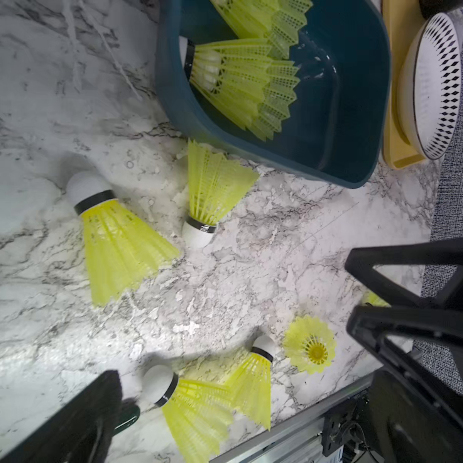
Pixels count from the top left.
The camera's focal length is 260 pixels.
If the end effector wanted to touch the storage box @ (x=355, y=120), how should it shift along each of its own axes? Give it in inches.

5.4 inches right, 2.5 inches up, 10.5 inches forward

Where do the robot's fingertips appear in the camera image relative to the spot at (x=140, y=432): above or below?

above

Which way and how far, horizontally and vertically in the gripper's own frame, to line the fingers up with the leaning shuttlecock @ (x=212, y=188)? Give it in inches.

0.8 inches left, 1.2 inches up

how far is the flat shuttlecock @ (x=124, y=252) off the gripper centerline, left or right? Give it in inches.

2.8 inches left

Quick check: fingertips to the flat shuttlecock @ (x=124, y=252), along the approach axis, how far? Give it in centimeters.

approximately 7.4 centimeters

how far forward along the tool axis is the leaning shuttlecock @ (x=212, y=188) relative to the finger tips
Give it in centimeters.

approximately 12.7 centimeters

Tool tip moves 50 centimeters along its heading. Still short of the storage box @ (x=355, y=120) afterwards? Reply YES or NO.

NO

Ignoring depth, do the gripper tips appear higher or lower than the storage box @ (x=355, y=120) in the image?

lower

